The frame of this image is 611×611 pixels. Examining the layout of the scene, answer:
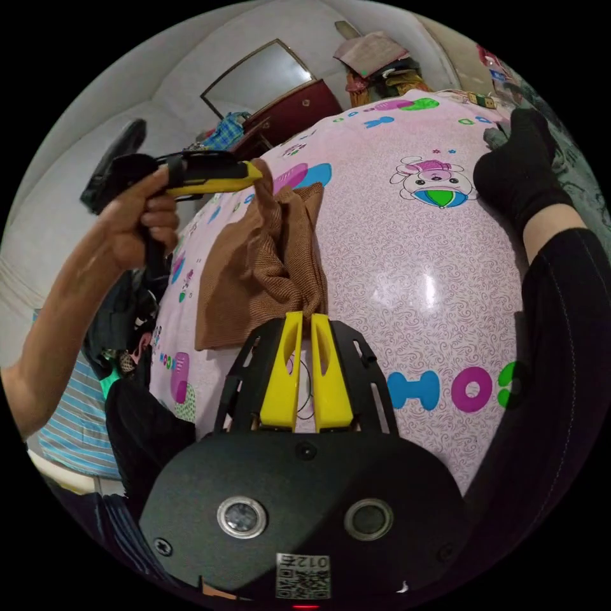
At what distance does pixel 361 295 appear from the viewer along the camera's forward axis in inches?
8.61

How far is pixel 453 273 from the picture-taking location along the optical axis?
0.525 feet

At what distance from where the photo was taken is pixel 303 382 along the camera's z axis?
0.715 feet

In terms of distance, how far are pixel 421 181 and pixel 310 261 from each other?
0.238 meters

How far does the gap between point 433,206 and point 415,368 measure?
22.4 centimetres

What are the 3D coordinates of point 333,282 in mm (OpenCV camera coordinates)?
(41, -43, 248)

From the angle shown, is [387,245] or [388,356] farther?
[387,245]

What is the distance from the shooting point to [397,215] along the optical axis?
0.221 meters

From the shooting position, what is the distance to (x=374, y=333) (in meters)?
0.196

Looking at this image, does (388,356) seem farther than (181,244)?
No

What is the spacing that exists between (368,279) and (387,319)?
2.34 inches

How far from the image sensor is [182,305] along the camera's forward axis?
58.1 cm

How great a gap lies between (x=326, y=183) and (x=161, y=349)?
2.717 feet

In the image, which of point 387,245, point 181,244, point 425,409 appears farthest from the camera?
point 181,244

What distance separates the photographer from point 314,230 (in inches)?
11.92

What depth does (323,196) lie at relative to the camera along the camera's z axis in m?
0.328

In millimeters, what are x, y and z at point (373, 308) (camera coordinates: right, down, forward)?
(82, -5, 206)

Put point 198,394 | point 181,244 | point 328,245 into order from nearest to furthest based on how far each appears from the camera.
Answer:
point 328,245 → point 198,394 → point 181,244

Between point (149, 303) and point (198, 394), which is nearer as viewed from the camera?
point (198, 394)

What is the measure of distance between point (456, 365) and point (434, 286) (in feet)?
0.291

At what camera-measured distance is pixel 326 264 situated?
0.265 metres

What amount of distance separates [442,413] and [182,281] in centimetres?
90.4

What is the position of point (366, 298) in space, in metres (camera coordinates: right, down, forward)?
(0.076, -0.017, 0.214)
